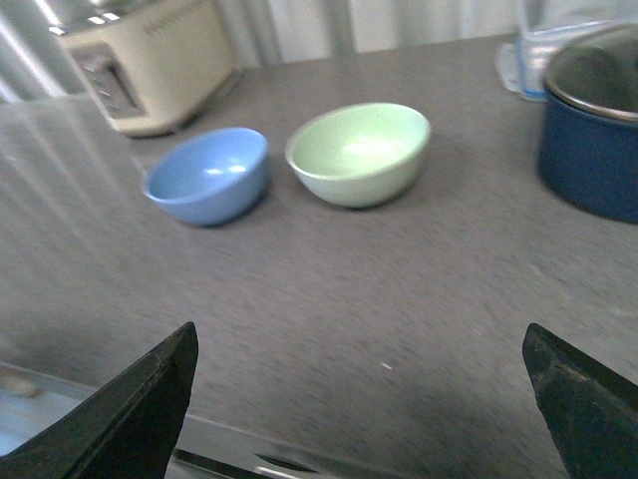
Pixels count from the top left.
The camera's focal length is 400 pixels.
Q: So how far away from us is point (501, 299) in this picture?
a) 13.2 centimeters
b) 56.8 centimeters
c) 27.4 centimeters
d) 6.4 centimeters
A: c
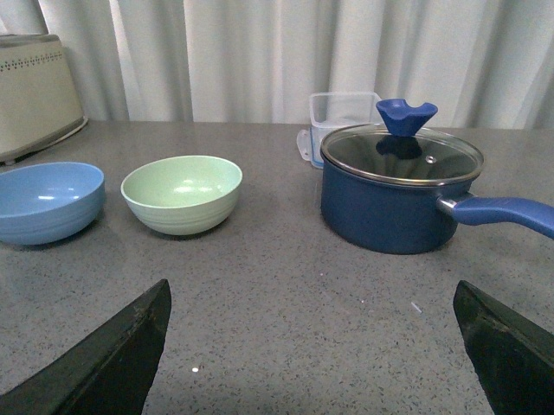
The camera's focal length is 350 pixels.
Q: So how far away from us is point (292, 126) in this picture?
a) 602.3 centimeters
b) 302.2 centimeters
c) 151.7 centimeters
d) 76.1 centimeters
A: d
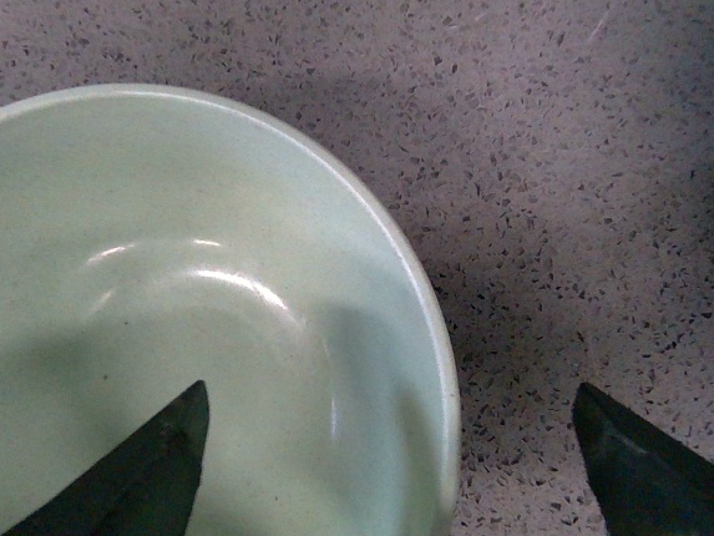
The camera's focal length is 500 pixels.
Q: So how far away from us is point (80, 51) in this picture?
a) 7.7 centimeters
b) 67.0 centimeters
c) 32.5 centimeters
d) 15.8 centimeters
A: d
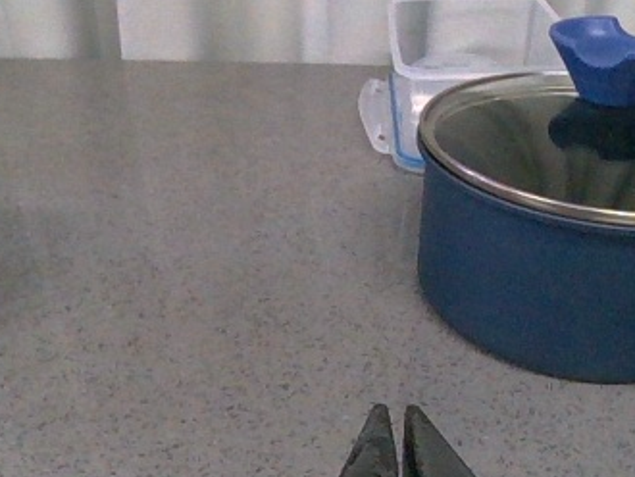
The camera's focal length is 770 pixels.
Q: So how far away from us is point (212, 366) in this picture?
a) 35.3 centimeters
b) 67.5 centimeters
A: a
